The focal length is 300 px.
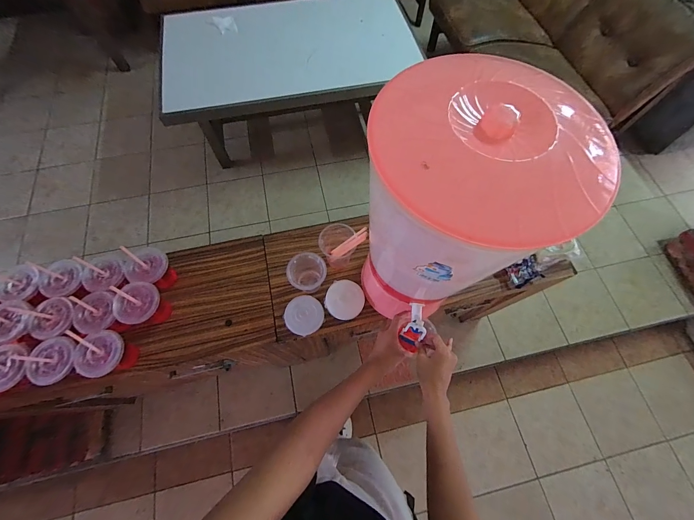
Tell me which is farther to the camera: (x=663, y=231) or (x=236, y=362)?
(x=663, y=231)

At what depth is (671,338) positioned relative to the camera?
1337 mm

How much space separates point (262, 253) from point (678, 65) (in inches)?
66.46

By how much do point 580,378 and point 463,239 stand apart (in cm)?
145.9

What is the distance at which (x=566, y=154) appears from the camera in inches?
11.63

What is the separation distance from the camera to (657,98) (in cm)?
129.9

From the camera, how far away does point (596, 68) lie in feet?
4.441

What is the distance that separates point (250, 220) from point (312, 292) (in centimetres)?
87.2

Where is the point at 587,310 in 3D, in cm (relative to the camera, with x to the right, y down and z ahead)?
(105.9, 22.2, 131.6)

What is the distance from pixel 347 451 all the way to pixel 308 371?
1.542ft

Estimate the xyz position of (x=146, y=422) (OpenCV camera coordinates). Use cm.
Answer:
(-74.4, 60.4, 111.0)

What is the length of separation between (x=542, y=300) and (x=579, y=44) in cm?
121.9

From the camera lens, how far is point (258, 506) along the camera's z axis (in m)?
0.277

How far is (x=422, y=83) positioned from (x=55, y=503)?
5.654ft

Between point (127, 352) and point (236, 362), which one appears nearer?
point (127, 352)

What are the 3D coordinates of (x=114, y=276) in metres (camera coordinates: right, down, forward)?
(-0.516, 0.037, 0.664)

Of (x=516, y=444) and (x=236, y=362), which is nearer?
(x=236, y=362)

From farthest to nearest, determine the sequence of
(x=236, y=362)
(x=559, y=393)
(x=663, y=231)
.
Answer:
(x=663, y=231)
(x=559, y=393)
(x=236, y=362)

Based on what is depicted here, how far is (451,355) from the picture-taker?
52.7cm

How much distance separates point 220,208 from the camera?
1.493 meters

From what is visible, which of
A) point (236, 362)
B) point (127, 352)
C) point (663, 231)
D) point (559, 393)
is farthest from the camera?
point (663, 231)

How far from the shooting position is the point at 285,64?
5.085 ft

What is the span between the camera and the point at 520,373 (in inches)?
51.48
